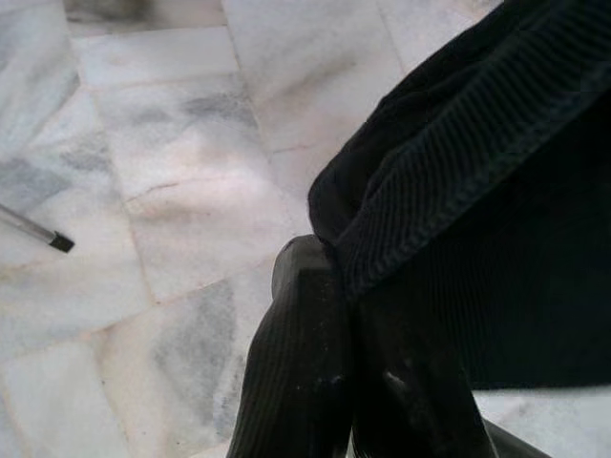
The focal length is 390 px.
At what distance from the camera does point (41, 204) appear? 26.9in
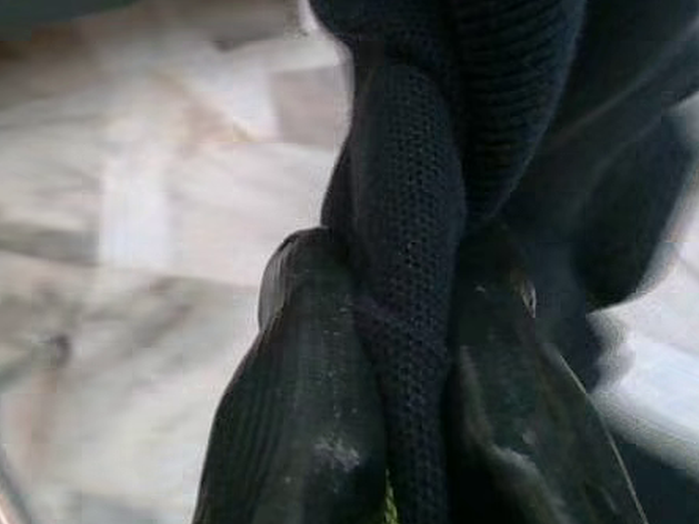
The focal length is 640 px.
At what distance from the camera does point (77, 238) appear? 37.4in
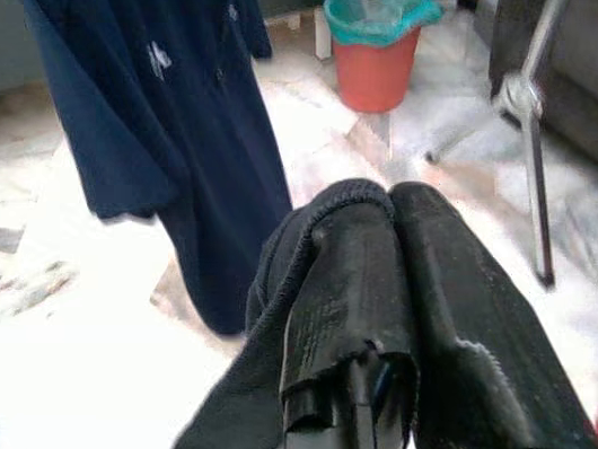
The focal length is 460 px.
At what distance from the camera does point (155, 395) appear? 31.0in
